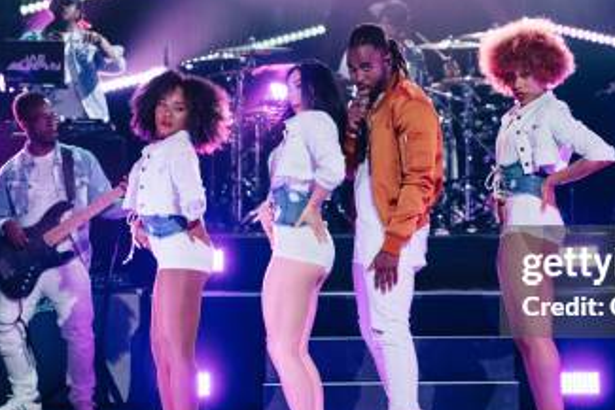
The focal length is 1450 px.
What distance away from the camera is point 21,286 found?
9.03m

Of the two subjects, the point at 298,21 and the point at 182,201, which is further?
the point at 298,21

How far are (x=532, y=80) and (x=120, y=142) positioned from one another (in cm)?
443

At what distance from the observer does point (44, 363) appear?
9626 mm

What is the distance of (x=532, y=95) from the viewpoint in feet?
21.7

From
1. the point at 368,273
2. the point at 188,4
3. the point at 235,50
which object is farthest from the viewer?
the point at 188,4

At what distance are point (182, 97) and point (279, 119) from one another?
3.86 meters

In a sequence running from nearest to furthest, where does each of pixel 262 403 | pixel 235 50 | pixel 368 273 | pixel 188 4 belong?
pixel 368 273
pixel 262 403
pixel 235 50
pixel 188 4

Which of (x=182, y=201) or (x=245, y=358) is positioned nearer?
(x=182, y=201)

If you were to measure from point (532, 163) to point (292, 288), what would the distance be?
3.97 feet

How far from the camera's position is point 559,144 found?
256 inches

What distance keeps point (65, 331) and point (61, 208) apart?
76cm

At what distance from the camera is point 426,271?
920 cm

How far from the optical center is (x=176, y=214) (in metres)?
6.45

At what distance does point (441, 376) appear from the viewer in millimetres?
8267

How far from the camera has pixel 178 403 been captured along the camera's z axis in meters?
6.51

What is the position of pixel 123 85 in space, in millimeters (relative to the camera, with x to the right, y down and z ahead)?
(-1552, -1011, 12362)

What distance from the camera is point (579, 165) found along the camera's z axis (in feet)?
21.3

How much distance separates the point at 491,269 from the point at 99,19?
4.62 metres

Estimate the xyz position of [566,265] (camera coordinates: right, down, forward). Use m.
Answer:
(1.61, 0.38, 8.95)

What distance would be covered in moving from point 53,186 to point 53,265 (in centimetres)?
49

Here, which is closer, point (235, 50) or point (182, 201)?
point (182, 201)

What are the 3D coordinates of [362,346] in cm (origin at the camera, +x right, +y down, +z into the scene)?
(31, 80, 823)
